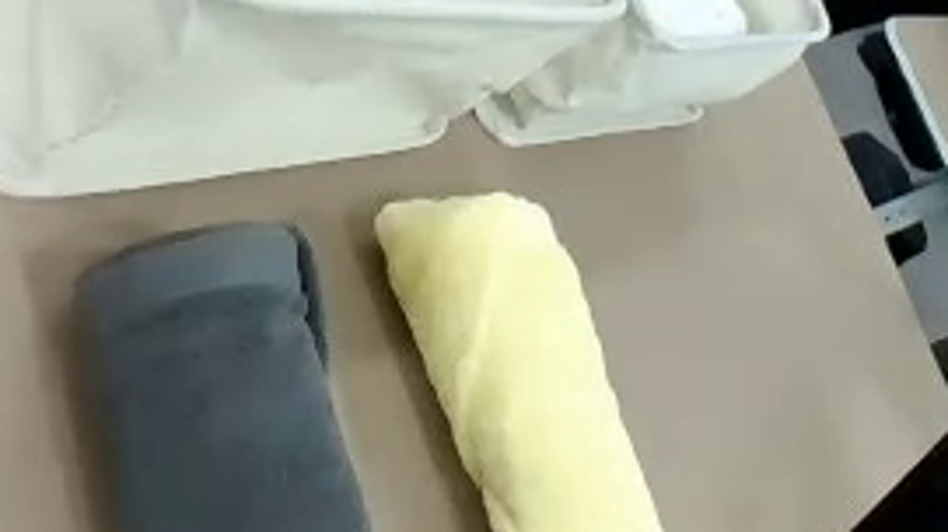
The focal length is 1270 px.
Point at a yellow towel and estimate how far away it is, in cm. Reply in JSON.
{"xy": [526, 425], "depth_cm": 53.9}
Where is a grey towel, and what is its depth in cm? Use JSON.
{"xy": [246, 530], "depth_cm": 38.9}
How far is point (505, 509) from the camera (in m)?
0.542
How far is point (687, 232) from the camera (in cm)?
83.7
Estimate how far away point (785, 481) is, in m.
0.821
